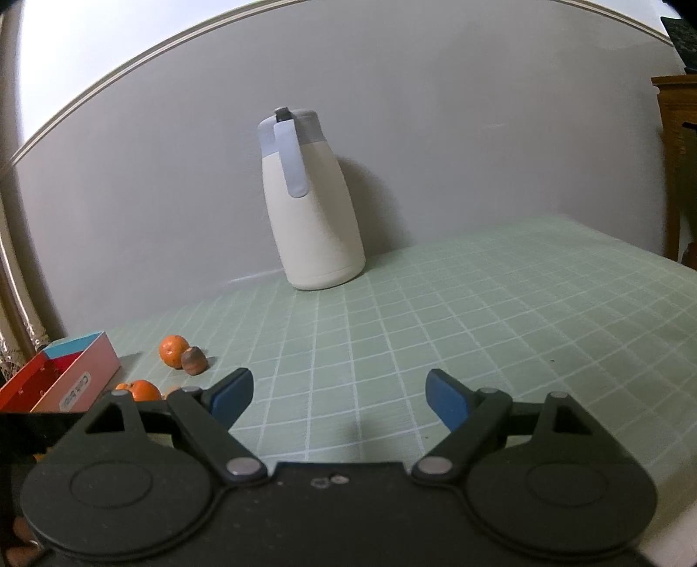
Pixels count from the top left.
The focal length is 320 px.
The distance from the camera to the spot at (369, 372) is 274 mm.
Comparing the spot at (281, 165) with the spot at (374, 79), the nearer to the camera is the spot at (281, 165).
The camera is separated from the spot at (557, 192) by 546 mm.
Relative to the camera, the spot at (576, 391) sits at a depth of 174 mm.
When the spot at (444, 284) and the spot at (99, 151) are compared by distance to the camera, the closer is the spot at (444, 284).
